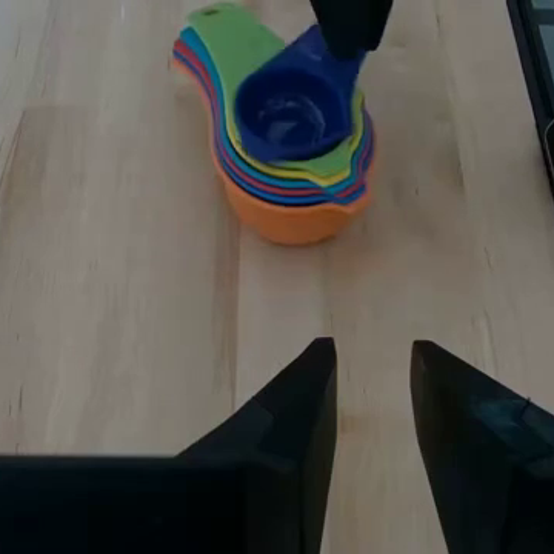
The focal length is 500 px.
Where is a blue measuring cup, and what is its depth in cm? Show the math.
Pixel: (294, 94)
Endpoints: (244, 149), (364, 54)
Span in the image = sqrt((364 - 244)^2 + (149 - 54)^2) = 153 px
Physical span: about 7.5 cm
Depth = focal length * physical span / span in the image = 500 * 7.5 / 153 = 24.5 cm
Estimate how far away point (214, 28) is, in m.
0.258
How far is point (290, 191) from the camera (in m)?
0.237
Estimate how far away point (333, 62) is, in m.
0.240
